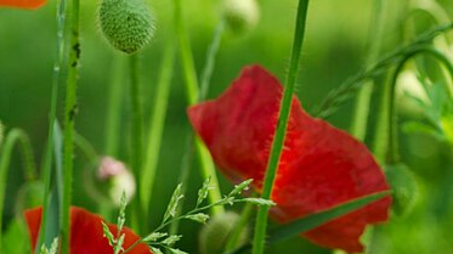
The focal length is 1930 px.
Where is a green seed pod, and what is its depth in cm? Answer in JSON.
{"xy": [402, 187], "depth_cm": 80.6}
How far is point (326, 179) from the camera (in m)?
0.730
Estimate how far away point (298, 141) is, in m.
0.728
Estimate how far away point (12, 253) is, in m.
0.910
